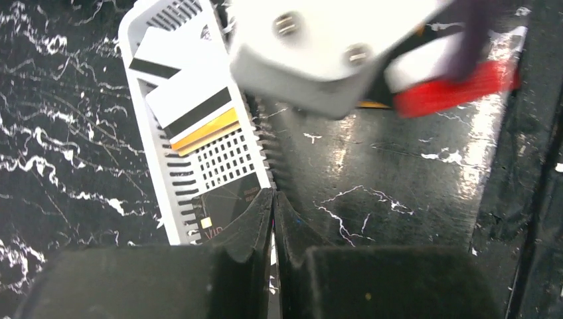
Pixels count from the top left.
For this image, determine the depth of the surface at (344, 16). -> 6.9 centimetres.
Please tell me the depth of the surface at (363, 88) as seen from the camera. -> It's about 8.0 centimetres away.
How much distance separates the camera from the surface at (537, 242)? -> Somewhere near 19.1 centimetres.
